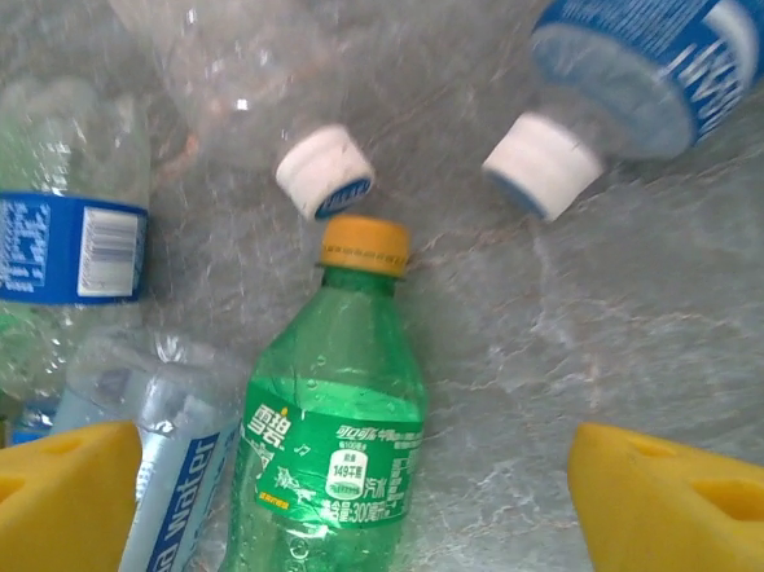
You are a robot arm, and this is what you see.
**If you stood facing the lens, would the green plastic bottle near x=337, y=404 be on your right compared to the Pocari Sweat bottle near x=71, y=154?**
no

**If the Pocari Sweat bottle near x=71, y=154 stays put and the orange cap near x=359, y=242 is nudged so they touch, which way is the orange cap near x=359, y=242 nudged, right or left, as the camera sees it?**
left

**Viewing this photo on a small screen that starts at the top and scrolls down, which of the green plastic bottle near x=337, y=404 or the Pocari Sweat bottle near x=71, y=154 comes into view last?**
the green plastic bottle

